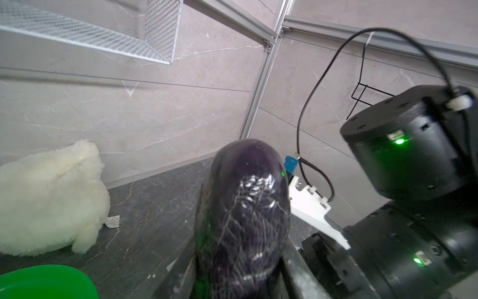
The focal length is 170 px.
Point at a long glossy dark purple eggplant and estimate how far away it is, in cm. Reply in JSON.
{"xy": [243, 213], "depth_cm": 6.3}
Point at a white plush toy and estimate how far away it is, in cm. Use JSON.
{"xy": [53, 192], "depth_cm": 23.6}
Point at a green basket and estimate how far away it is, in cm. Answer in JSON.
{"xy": [50, 281], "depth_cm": 17.0}
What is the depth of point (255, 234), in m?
0.063
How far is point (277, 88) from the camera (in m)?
0.647
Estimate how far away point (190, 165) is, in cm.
53.3
